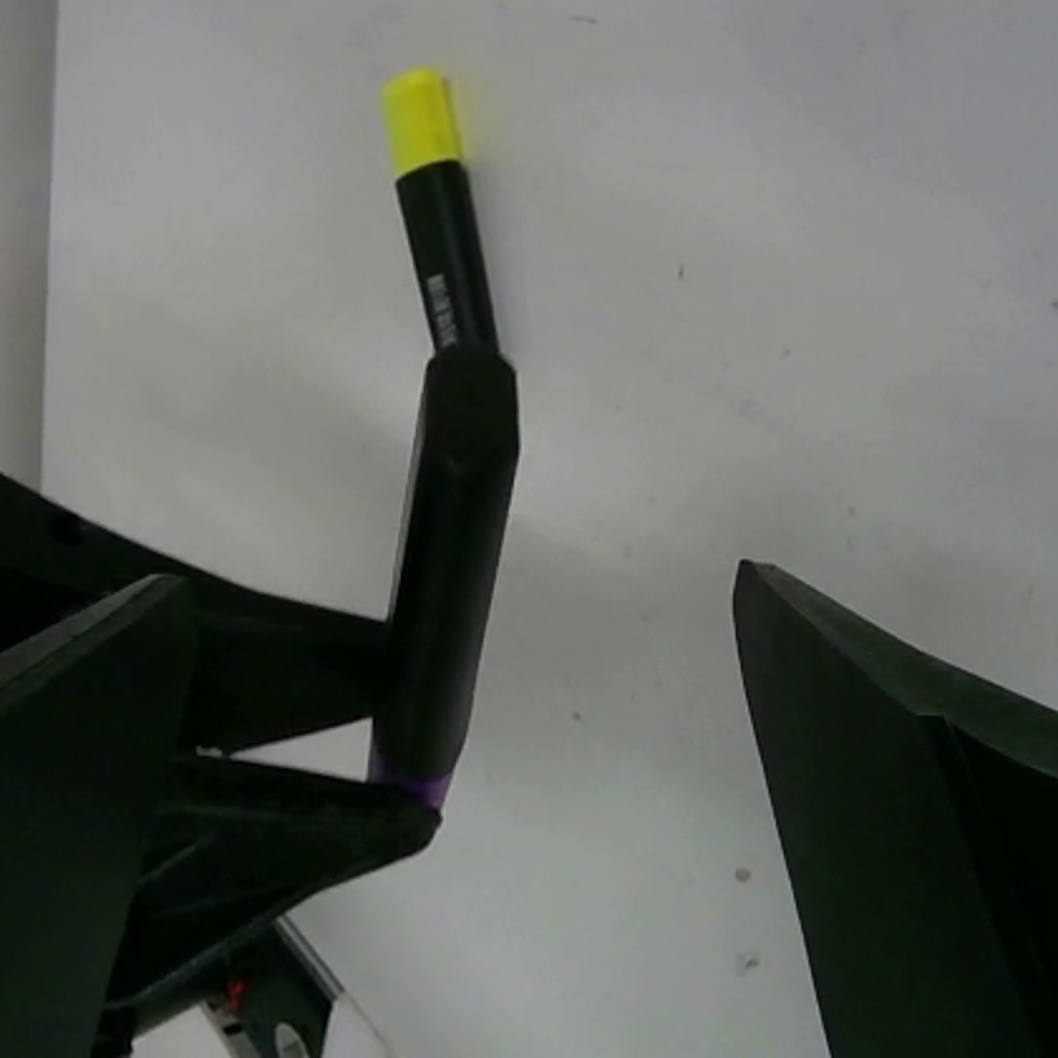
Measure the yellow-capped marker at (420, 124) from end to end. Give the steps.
Actual span ~ 3.0 cm
Edge pixels: (409, 72), (428, 161)
Span in pixels = sqrt((428 - 409)**2 + (161 - 72)**2) = 91 px
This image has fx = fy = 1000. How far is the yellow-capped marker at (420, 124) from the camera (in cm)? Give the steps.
Distance = focal length * actual span / span in pixels = 1000 * 3.0 / 91 = 33.0 cm
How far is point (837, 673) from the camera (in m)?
0.10
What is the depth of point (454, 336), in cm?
32.7
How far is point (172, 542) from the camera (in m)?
0.52
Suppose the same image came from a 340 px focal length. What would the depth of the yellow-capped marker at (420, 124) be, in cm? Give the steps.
Distance = focal length * actual span / span in pixels = 340 * 3.0 / 91 = 11.2 cm
